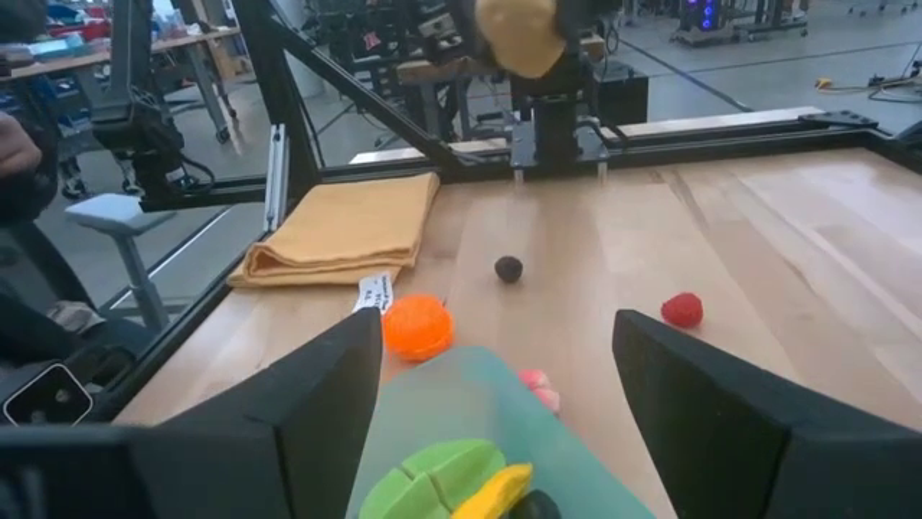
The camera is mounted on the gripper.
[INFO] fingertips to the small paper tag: 12.8in
